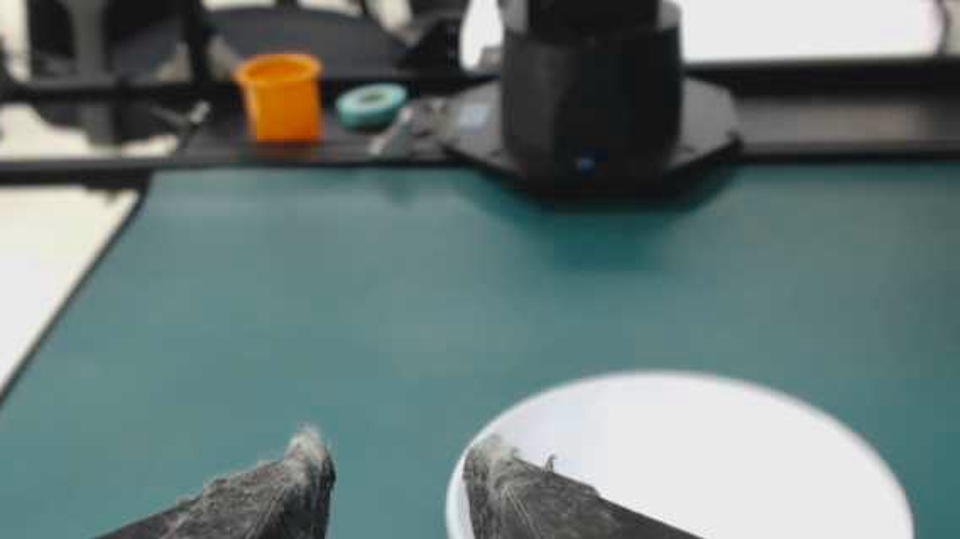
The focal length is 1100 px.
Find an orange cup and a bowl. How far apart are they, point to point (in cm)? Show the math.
Orange cup: pixel (281, 95), depth: about 81.8 cm
Bowl: pixel (724, 475), depth: about 44.3 cm
Gap in the image plane: about 34.6 cm
Depth gap = 81.8 - 44.3 = 37.5 cm
Distance = sqrt(gap in the image plane^2 + depth gap^2) = sqrt(34.6^2 + 37.5^2) = 51.0 cm
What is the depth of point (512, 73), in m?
0.75
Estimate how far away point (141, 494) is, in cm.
51.6
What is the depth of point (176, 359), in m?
0.61
